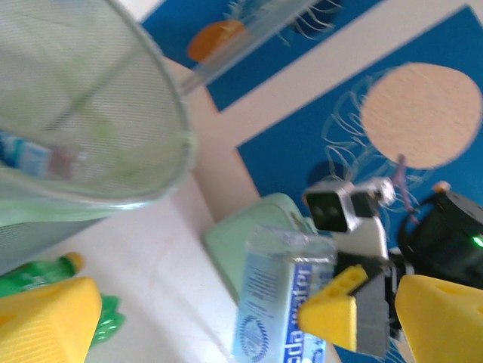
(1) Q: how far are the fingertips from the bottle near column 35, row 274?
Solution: 34.5 cm
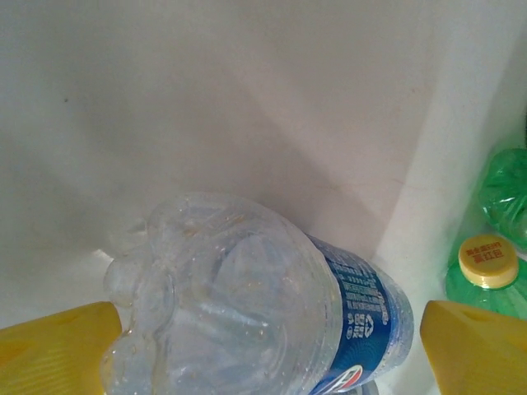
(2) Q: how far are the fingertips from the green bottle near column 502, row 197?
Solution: 17.6 cm
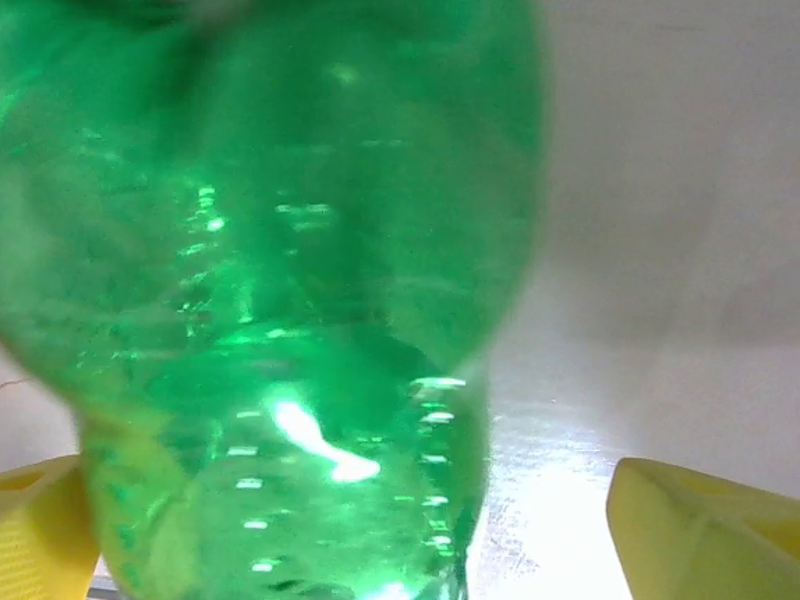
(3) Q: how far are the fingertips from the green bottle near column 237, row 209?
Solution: 5.2 cm
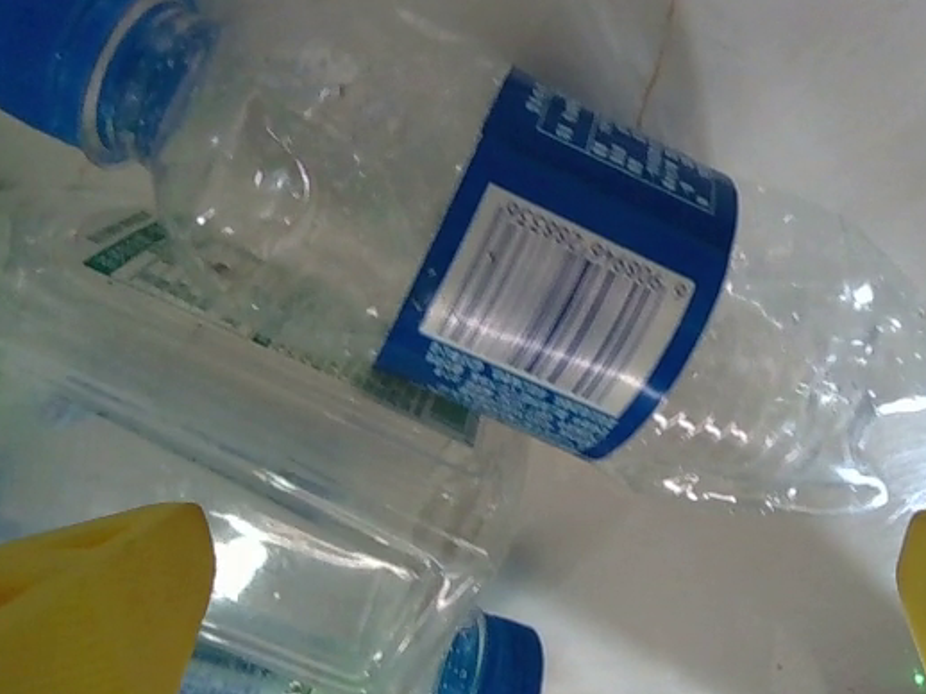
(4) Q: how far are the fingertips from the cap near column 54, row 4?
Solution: 10.5 cm
